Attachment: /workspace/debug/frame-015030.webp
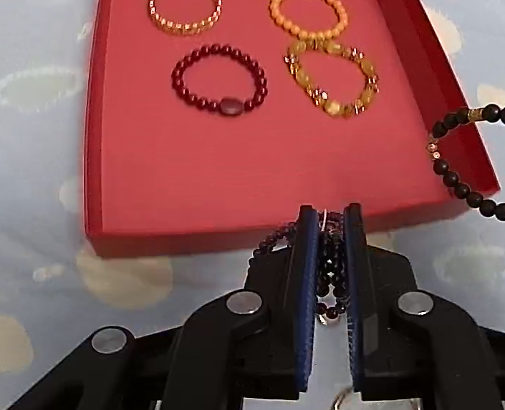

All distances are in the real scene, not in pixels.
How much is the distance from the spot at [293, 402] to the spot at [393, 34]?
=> 295 millimeters
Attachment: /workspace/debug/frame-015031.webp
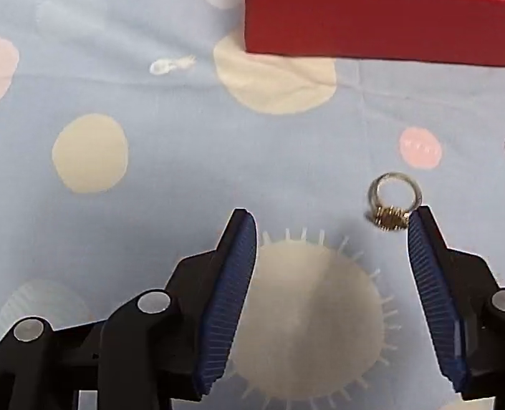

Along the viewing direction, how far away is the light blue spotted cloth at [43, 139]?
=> 175 millimeters
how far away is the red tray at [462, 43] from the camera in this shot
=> 167 millimeters
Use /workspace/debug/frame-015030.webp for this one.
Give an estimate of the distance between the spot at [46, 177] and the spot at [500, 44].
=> 425 millimeters
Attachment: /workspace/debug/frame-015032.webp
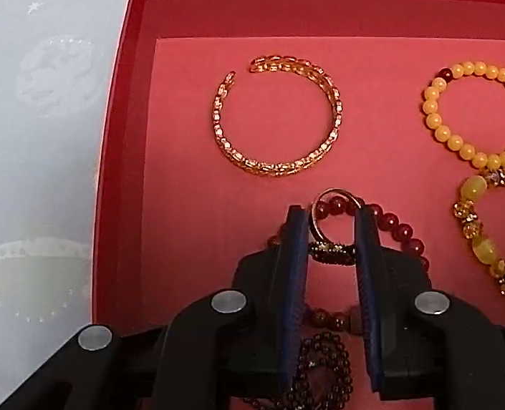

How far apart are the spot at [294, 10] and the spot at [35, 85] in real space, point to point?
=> 136 millimeters
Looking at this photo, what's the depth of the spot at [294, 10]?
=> 190 millimeters
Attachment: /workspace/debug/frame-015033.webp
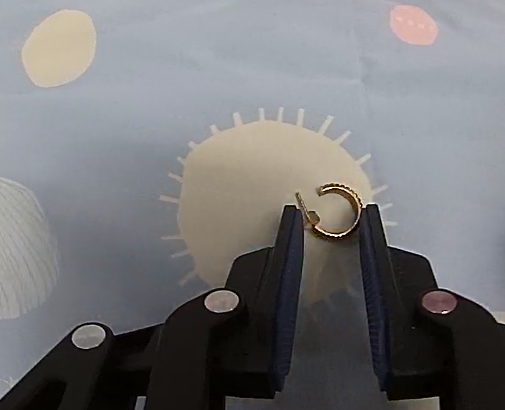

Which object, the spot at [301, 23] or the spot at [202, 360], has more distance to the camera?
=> the spot at [301, 23]
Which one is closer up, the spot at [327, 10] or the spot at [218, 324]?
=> the spot at [218, 324]
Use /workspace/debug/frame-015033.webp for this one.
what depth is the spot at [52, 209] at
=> 139 millimeters
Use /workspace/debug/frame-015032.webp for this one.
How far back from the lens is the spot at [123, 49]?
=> 152 millimeters
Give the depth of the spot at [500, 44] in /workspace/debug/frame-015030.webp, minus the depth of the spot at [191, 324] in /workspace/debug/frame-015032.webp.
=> 294 millimeters
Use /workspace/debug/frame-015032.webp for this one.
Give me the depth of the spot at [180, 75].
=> 200 millimeters
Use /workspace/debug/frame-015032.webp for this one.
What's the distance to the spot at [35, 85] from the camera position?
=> 201 millimeters
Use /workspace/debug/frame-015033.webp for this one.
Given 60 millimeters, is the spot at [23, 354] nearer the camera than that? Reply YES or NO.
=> NO
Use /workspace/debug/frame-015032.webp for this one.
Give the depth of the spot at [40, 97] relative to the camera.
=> 199 millimeters
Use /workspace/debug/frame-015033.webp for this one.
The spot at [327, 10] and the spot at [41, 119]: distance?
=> 114 millimeters
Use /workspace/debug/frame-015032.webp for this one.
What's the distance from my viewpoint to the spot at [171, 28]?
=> 200 millimeters
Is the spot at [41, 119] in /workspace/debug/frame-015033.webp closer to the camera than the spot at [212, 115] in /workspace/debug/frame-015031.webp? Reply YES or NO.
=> YES
